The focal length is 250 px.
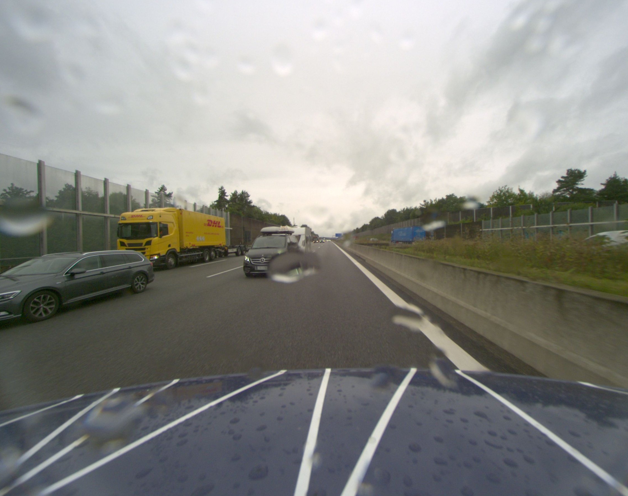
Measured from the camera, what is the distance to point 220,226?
937 inches

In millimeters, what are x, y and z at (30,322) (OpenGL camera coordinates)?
(-5880, -1540, -5697)

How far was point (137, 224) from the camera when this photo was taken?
1545cm

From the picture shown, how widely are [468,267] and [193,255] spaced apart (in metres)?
18.1

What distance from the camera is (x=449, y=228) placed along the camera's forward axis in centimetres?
4783

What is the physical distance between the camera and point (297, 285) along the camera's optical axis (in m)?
9.23

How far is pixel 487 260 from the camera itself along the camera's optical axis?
6513 millimetres

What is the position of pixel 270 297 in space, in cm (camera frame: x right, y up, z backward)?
(-126, -145, -760)

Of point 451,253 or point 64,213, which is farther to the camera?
point 64,213

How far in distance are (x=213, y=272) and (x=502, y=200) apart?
7233 cm

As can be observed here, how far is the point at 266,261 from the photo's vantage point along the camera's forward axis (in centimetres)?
1060

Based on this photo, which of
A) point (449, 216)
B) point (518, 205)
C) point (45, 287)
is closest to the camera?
point (45, 287)

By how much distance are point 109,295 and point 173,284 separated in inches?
137

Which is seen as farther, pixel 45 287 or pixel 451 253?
pixel 451 253

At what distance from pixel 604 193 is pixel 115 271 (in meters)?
87.2

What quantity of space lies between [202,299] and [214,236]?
16.1 m

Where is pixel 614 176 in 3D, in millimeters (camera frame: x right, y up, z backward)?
(68959, 16428, -53476)

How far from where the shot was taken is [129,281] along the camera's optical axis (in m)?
8.21

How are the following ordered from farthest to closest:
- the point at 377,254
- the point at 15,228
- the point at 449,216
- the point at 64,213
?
the point at 449,216
the point at 15,228
the point at 64,213
the point at 377,254

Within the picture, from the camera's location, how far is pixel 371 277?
10.3 m

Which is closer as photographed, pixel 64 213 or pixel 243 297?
pixel 243 297

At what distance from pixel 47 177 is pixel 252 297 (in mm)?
16180

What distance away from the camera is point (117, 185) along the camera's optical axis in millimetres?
19739
